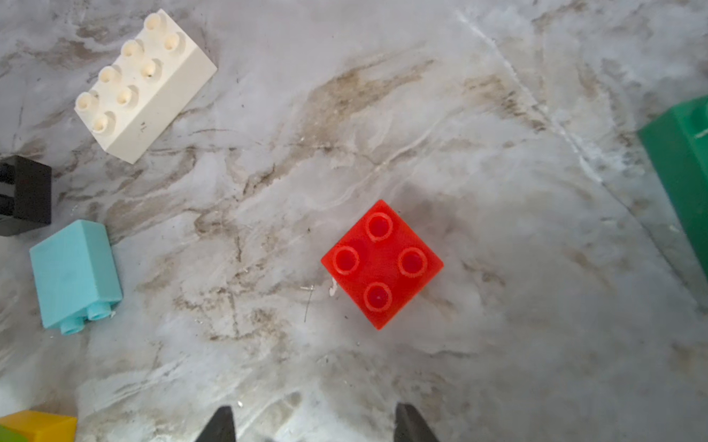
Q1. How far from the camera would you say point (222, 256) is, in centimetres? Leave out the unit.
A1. 15.9

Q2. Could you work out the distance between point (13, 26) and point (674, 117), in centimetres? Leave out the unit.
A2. 33.9

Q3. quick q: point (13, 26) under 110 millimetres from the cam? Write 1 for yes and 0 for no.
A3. 0

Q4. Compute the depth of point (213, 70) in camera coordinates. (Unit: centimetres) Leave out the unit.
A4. 17.5

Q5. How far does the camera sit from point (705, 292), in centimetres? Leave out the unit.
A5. 13.3

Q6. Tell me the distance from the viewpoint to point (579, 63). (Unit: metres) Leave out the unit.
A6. 0.152

